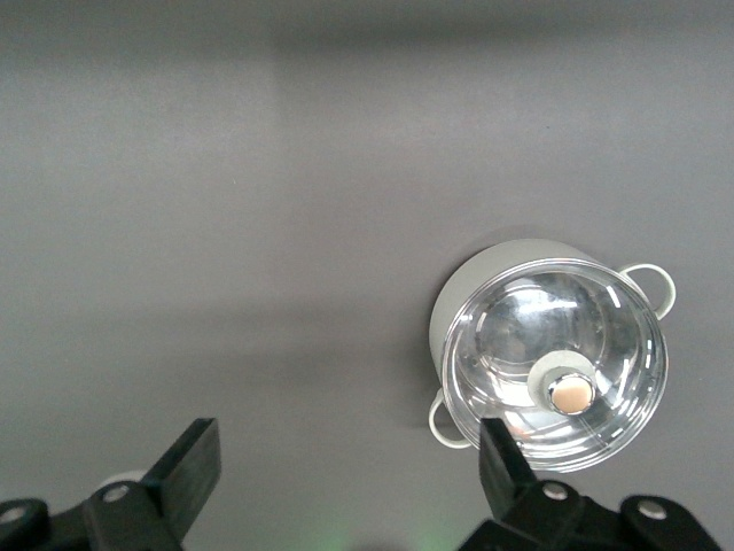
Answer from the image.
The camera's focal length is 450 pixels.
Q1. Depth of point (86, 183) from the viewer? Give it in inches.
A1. 23.2 inches

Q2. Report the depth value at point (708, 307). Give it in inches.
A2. 23.2 inches

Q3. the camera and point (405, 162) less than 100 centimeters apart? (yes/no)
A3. Yes

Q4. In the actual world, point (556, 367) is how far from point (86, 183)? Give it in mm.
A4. 622 millimeters

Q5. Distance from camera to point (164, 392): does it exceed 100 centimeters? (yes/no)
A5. No

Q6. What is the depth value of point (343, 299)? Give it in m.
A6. 0.610 meters

